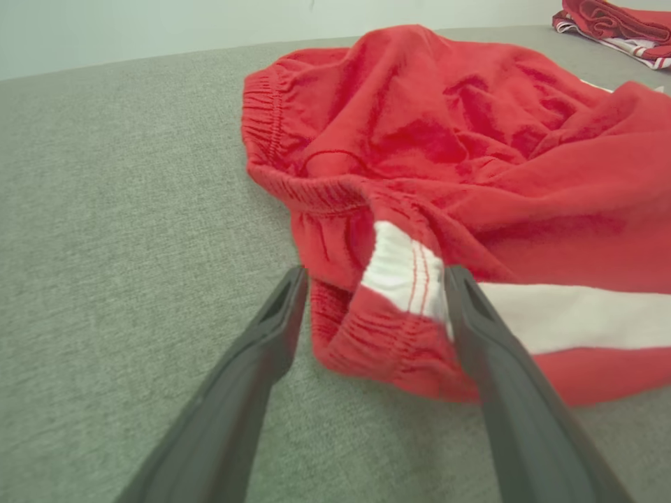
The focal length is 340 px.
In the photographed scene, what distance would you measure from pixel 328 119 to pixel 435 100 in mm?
57

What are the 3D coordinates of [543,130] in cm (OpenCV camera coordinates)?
(11.1, -6.5, 17.1)

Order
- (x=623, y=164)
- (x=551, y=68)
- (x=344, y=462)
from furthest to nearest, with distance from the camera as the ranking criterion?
(x=551, y=68) → (x=623, y=164) → (x=344, y=462)

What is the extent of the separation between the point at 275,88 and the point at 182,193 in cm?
7.0

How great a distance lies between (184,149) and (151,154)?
1.8 cm

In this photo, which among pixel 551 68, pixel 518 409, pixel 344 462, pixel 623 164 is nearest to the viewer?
pixel 518 409

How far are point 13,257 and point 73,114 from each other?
0.412 feet

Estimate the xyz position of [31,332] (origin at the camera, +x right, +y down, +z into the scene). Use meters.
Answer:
(-0.114, 0.030, 0.132)

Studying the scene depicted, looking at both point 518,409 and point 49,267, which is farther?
point 49,267

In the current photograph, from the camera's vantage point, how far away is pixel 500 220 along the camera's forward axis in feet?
0.411

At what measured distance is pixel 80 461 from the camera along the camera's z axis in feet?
0.352

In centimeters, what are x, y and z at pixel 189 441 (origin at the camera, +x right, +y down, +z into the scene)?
(-2.6, 3.3, 6.0)

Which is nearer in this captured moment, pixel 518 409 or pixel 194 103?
pixel 518 409

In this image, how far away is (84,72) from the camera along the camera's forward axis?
28.8cm

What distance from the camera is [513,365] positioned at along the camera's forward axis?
0.221 feet

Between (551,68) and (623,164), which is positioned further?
(551,68)

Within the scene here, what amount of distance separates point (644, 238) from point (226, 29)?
0.558m

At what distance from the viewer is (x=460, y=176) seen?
0.170 m

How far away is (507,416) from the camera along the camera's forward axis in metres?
0.062

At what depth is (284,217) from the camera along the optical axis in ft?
0.555

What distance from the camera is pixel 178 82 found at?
0.264 m

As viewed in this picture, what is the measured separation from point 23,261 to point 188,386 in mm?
97

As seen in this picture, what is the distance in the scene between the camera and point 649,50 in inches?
13.12
